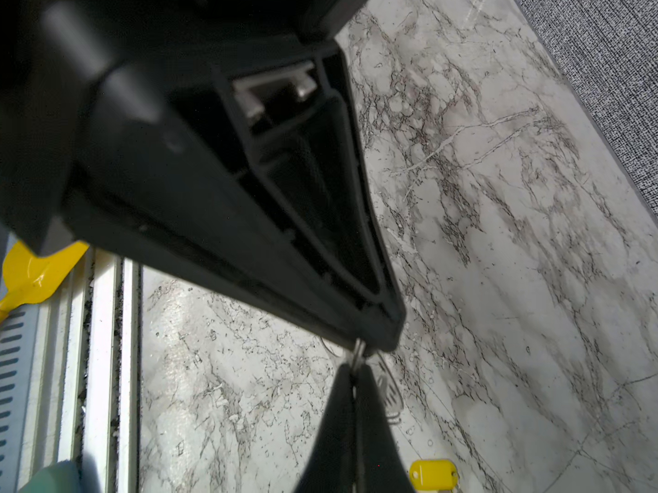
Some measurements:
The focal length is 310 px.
On which side, left or right, of the fingers is the yellow-tagged key? Return JSON.
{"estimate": "right"}
Along the direction of approach, how far does the yellow-tagged key lie ahead of the tips? Measure in metres. Return JSON.
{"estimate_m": 0.099}
To point my fingers straight at the yellow-tagged key, up or down in my image? Return JSON.
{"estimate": "down"}
